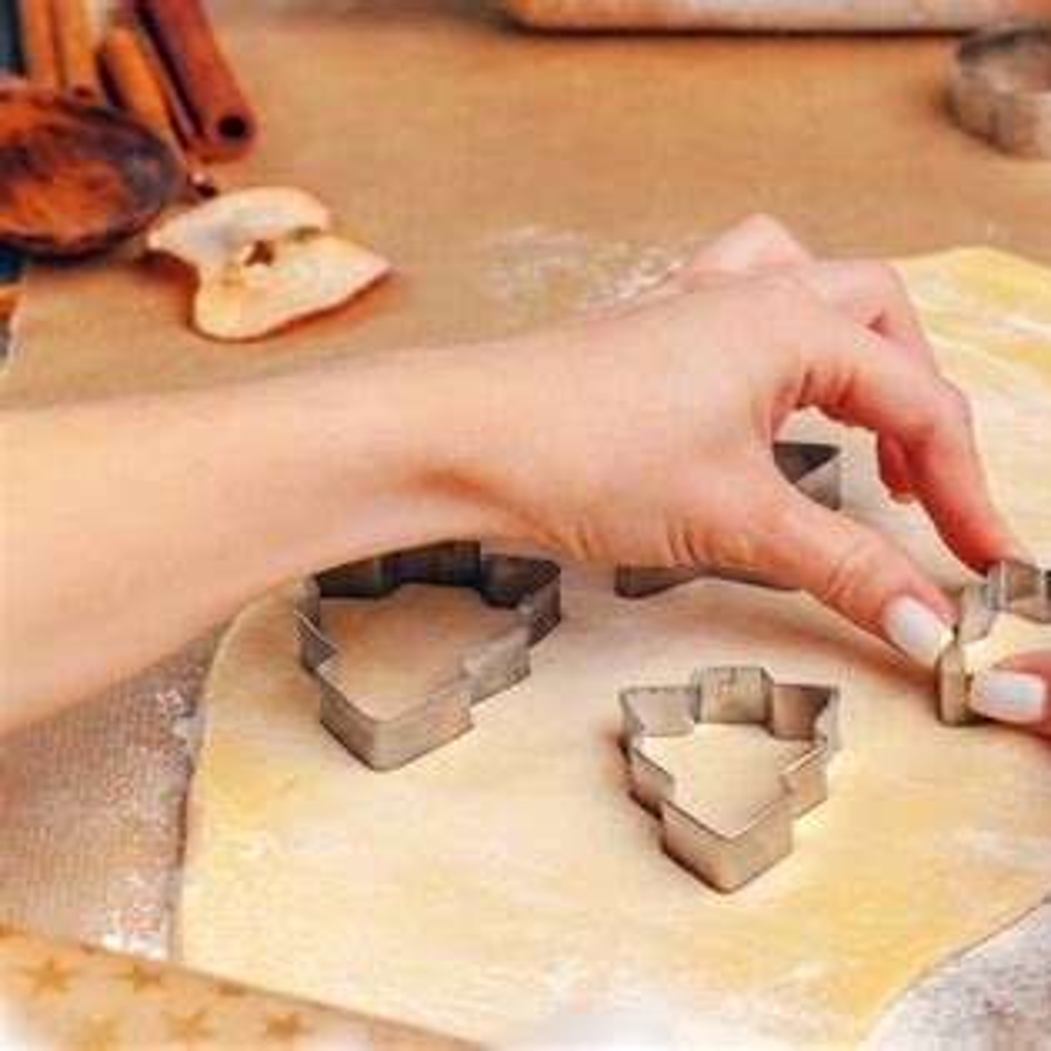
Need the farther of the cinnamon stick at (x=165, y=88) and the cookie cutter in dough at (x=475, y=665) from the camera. the cinnamon stick
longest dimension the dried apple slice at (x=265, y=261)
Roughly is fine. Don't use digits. sixty-seven millimetres
